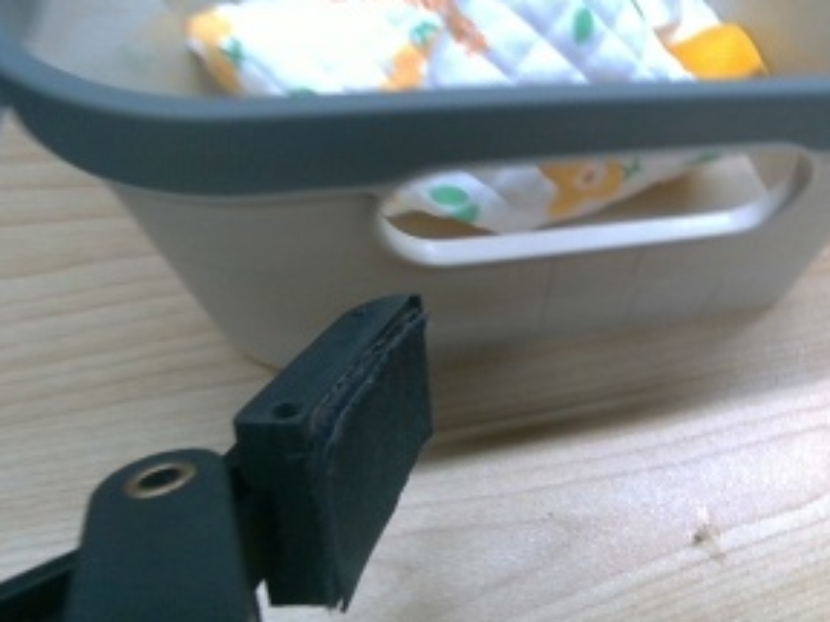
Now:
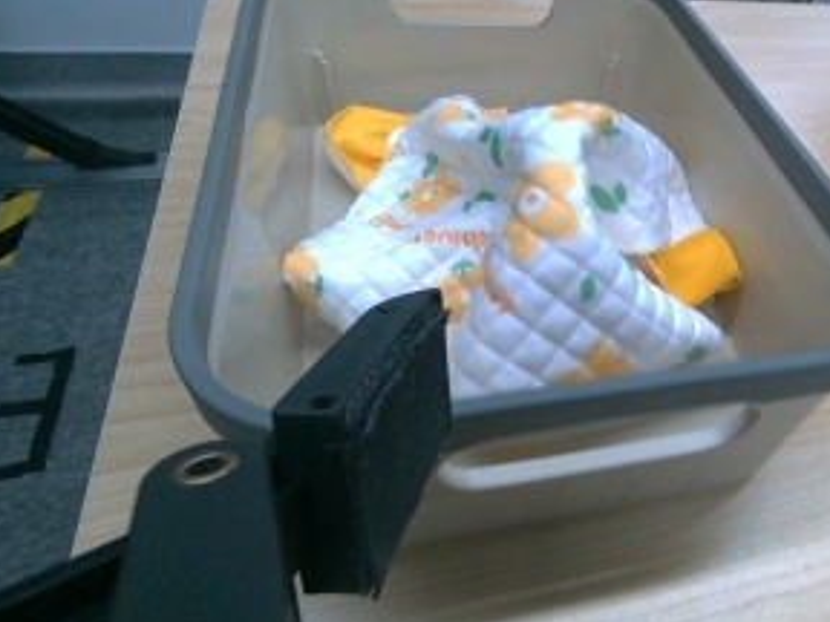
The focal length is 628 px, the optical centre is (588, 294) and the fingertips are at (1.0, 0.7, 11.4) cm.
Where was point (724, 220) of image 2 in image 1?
[744, 15]
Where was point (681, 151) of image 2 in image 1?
out of view
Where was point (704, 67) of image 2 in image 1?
out of view
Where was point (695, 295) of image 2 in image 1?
[713, 81]
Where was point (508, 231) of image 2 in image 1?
out of view
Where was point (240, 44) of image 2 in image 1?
out of view
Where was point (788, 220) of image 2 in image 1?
out of view
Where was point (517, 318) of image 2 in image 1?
[490, 60]
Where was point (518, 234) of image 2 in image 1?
out of view
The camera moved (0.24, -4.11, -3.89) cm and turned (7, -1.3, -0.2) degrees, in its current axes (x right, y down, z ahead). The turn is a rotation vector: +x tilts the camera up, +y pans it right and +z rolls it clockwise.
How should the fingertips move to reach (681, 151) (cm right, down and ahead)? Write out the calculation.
In image 1: out of view, so can't triangulate
Estimated depth ≈ 30.4 cm
Right of the camera = (x - centre x) × depth / focal length = (681 - 588) × 30.4 / 628 = 4.5 cm
Down from the camera = (y - centre y) × depth / focal length = (151 - 294) × 30.4 / 628 = -6.9 cm
Offset = (right, down, depth) - fingertips = (4.5, -6.9, 30.4) - (1.0, 0.7, 11.4) = (3.5, -7.6, 19.0) cm
Would the fingertips close on that exact spot? no
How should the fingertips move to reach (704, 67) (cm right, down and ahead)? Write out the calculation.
In image 1: out of view, so can't triangulate
Estimated depth ≈ 28.0 cm
Right of the camera = (x - centre x) × depth / focal length = (704 - 588) × 28.0 / 628 = 5.2 cm
Down from the camera = (y - centre y) × depth / focal length = (67 - 294) × 28.0 / 628 = -10.1 cm
Offset = (right, down, depth) - fingertips = (5.2, -10.1, 28.0) - (1.0, 0.7, 11.4) = (4.2, -10.8, 16.6) cm
Would the fingertips close on that exact spot? no
